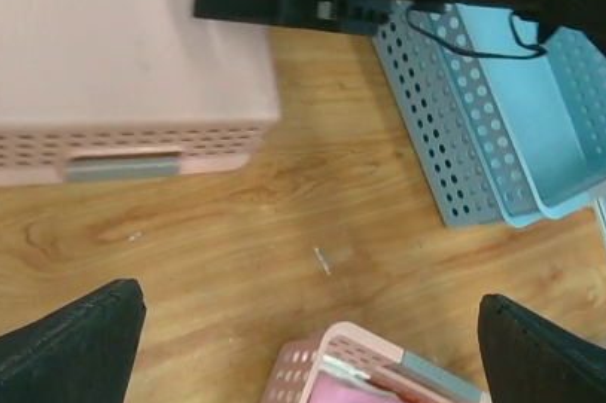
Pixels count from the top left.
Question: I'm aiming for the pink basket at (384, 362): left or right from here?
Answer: Right.

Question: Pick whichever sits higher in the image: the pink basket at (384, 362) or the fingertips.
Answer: The fingertips.

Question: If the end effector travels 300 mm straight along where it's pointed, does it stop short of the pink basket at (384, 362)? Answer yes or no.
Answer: No.

